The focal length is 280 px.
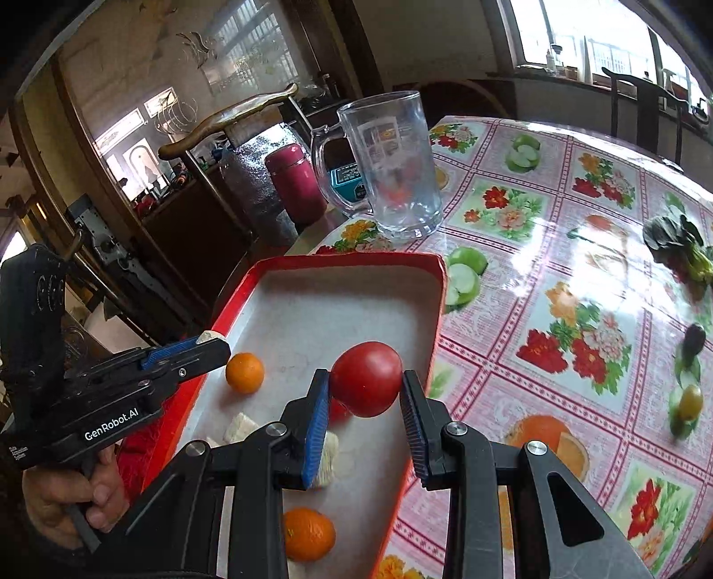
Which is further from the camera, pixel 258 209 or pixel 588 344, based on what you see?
pixel 258 209

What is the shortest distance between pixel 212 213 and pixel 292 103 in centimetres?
54.9

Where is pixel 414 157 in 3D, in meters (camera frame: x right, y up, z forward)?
(0.047, 0.139, 0.226)

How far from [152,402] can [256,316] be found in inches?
7.27

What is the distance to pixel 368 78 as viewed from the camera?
123.1 cm

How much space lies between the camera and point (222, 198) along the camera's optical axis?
563 mm

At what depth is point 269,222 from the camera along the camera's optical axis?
65.1cm

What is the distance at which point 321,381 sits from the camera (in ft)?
0.349

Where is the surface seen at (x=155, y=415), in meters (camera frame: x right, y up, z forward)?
(-0.098, -0.052, 0.095)

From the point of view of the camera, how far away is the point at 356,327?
23.0 cm

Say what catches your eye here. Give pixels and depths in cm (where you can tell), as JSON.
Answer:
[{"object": "table", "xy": [556, 187], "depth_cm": 25.5}, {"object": "red tray", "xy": [435, 311]}, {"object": "tomato", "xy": [366, 379], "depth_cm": 10.8}]

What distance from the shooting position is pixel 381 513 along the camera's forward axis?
0.131 metres

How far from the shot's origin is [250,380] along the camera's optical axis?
7.98 inches

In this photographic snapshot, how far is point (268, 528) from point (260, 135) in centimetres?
72.3

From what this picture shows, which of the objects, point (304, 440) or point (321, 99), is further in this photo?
point (321, 99)

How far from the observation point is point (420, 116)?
201 mm

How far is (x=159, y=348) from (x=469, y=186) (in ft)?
1.221

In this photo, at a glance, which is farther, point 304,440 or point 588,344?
point 588,344
